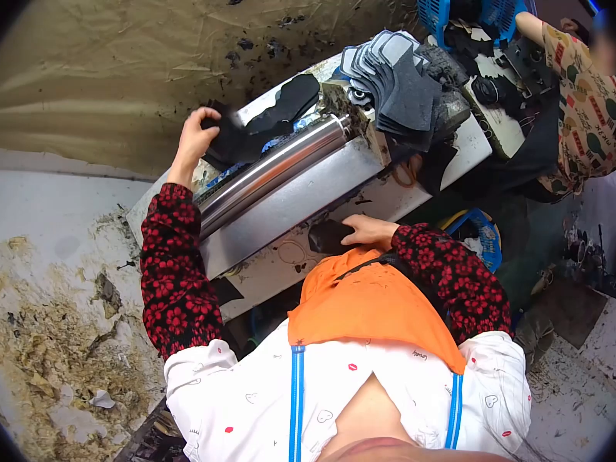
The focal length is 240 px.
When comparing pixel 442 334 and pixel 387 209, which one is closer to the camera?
pixel 442 334

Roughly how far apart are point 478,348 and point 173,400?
0.35 metres

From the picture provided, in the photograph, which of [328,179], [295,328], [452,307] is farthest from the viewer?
[328,179]

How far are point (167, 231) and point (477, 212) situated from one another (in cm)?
133.5

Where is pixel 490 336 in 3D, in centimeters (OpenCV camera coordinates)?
(23.0, 13.3, 20.8)

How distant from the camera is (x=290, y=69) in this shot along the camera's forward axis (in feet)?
2.72

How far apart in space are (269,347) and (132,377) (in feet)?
1.86

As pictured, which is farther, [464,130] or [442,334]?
[464,130]

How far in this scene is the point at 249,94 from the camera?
2.776 ft

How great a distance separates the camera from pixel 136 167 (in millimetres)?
788

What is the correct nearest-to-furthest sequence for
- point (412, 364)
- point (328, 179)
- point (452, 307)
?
point (412, 364)
point (452, 307)
point (328, 179)

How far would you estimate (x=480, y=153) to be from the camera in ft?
1.89

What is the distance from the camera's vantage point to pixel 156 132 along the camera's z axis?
0.69 m

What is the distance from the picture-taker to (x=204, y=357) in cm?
21.9

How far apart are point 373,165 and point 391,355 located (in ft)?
1.19

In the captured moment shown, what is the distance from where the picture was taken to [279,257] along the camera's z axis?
657mm

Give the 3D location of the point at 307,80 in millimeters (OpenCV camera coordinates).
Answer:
(-2, -425, 568)

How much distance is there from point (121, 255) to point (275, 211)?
626 millimetres

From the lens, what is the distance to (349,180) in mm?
458

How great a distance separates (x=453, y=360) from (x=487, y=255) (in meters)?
1.23

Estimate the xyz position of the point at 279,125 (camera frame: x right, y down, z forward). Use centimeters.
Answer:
(-7.4, -27.5, 57.3)

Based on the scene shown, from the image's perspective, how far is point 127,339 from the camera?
49.1 cm

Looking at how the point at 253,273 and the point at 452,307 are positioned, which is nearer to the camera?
the point at 452,307
